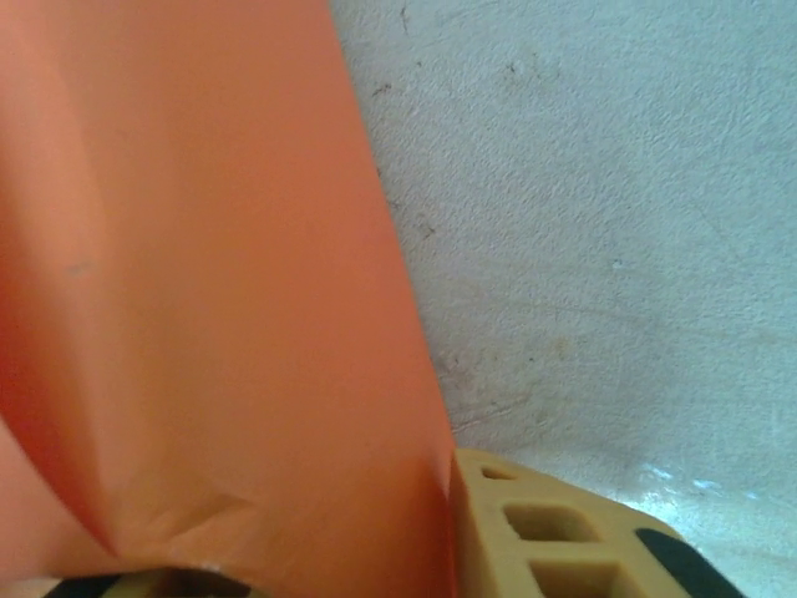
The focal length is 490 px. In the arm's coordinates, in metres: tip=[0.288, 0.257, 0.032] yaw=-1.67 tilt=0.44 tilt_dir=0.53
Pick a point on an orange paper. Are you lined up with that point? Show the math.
Orange paper: at (222, 405)
Spot straight below the gripper: (399, 473)
Error right in the image ≈ -0.020 m
Error up in the image ≈ 0.020 m
Image right, in the arm's axes = (cos(yaw), sin(yaw)) = (cos(-1.67), sin(-1.67)) = (-0.099, -0.995)
Image up, in the arm's axes = (-sin(yaw), cos(yaw)) = (0.995, -0.099)
Move = error right · image right + error up · image up = -0.020 · (-0.099, -0.995) + 0.020 · (0.995, -0.099) = (0.022, 0.018) m
Target = tip + move = (0.288, 0.257) + (0.022, 0.018) = (0.310, 0.275) m
Distance to move = √(0.022² + 0.018²) = 0.028 m
Lined up (within 0.02 m)? 0.028 ≥ 0.02, so no
